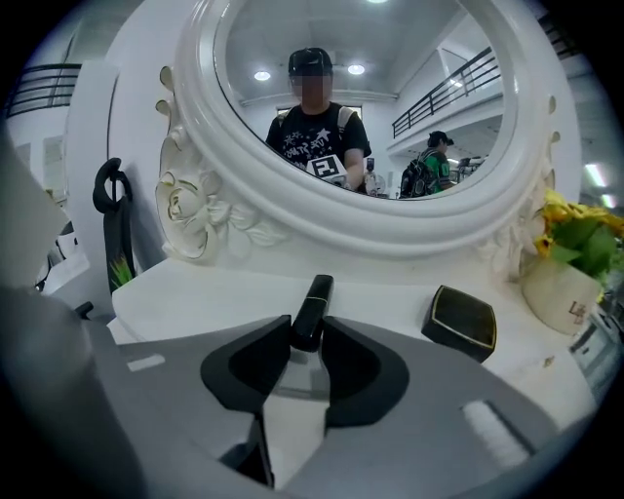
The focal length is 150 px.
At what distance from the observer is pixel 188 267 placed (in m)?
0.195

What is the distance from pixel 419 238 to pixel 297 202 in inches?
4.57

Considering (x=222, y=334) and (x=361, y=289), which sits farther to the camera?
(x=361, y=289)

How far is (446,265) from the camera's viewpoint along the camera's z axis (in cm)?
13.4

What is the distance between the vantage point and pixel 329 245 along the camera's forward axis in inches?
5.91

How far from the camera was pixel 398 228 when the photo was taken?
11.8cm

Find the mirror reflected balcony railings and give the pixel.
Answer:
(439, 89)

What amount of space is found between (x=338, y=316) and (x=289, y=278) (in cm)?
7.7

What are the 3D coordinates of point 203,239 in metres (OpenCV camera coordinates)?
(-0.148, -0.008, 0.175)

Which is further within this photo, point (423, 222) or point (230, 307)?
point (230, 307)

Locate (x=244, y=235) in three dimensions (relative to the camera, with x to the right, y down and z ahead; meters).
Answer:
(-0.079, -0.012, 0.165)

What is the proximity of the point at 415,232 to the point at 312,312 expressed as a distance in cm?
11.3

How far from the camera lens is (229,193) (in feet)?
0.483

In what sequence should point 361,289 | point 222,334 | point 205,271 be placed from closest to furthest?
point 222,334 → point 361,289 → point 205,271

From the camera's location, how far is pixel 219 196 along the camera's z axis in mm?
151

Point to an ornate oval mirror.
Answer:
[360, 108]

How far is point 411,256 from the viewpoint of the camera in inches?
5.32

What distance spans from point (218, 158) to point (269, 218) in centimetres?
8.1

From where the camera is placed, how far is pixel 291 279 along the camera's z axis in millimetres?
176
